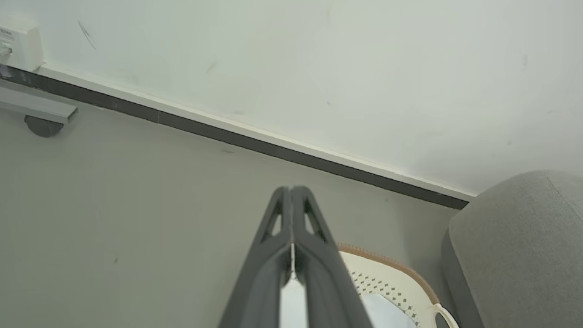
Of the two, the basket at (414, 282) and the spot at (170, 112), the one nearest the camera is the basket at (414, 282).
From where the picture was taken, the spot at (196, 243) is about 57.4 centimeters away.
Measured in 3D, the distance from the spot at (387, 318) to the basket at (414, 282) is 8.3 centimeters.
